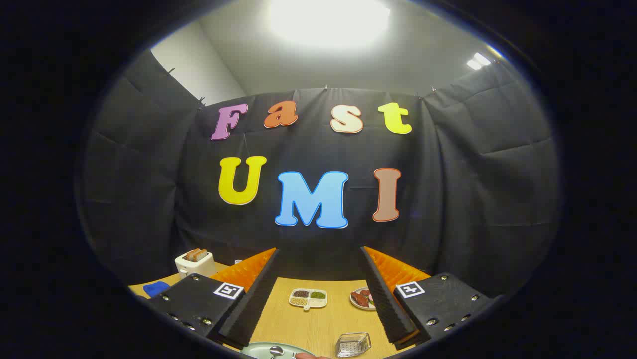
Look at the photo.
Given the surface at (274, 78) and the surface at (319, 269), return the one closer to the camera. Answer in a sentence.
The surface at (319, 269) is the nearer one.

How far is the surface at (438, 264) from me, looking through this camera (metres)? Tell me briefly.
About 0.570 metres from the camera.

Tell me how far into the scene the surface at (327, 115) sits, measured from the camera. Report lengths in metres. Tell me briefly.
Approximately 0.677 metres.

